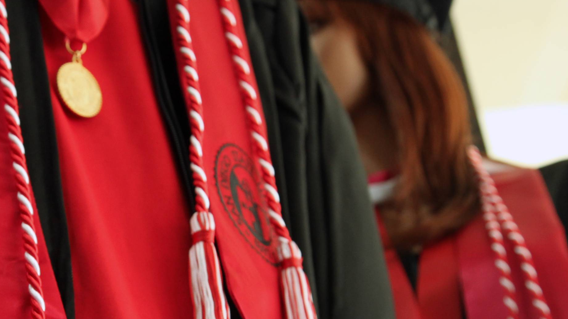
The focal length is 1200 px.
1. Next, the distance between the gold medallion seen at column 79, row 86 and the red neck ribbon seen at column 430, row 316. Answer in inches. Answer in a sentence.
The distance from the gold medallion seen at column 79, row 86 to the red neck ribbon seen at column 430, row 316 is 21.1 inches.
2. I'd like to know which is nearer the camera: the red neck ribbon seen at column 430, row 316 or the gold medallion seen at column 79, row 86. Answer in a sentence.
Looking at the red neck ribbon seen at column 430, row 316 and the gold medallion seen at column 79, row 86, what sits nearer the lens is the gold medallion.
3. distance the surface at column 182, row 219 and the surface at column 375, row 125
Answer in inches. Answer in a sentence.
The surface at column 375, row 125 lies at a distance from the surface at column 182, row 219 of about 24.3 inches.
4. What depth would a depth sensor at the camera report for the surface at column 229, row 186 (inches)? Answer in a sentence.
Judging by eye, the surface at column 229, row 186 is 40.5 inches from the camera.
